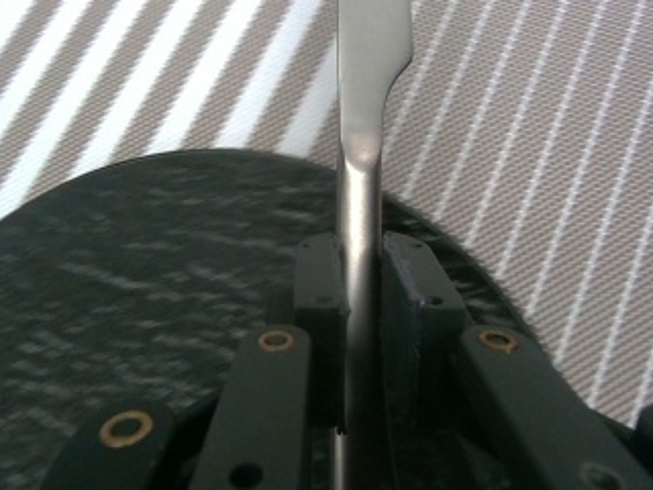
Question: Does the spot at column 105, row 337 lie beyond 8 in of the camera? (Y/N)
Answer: N

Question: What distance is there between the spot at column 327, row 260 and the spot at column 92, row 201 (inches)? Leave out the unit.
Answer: 3.5

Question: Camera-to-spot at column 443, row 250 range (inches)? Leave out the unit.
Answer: 4.9

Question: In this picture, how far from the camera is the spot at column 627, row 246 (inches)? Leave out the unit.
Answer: 5.7

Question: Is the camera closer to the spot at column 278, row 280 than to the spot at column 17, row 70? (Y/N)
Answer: Y

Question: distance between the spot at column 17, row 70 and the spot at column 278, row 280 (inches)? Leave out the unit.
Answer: 5.6

